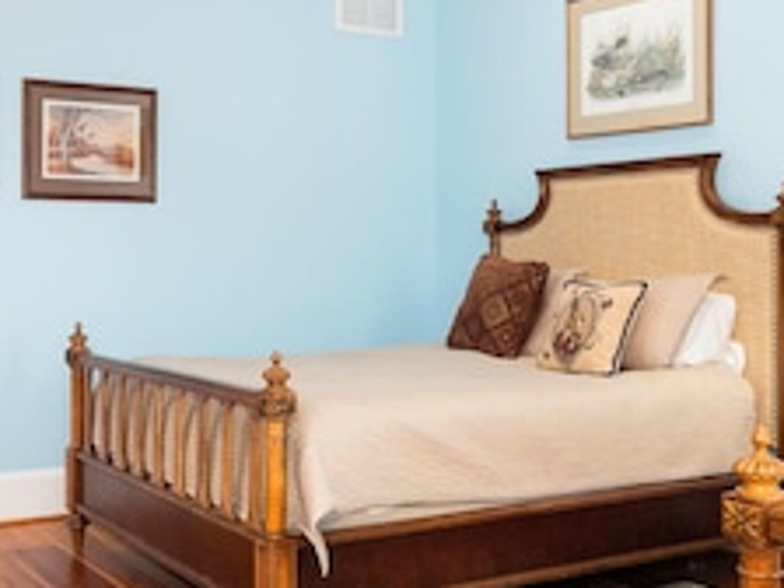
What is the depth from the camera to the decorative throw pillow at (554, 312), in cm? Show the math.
Edges: (570, 269), (522, 358)
Physical size across the view: about 37.6 cm
Size in pixels = sqrt((570 - 522)^2 + (358 - 269)^2) = 101 px
Focal length: about 1160 px
Distance from the camera = focal length * physical size / size in pixels = 1160 * 37.6 / 101 = 431.8 cm
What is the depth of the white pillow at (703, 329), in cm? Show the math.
Edges: (708, 293), (708, 364)
Physical size across the view: about 24.3 cm
Size in pixels = 364 - 293 = 71 px
Distance from the camera = focal length * physical size / size in pixels = 1160 * 24.3 / 71 = 397.0 cm
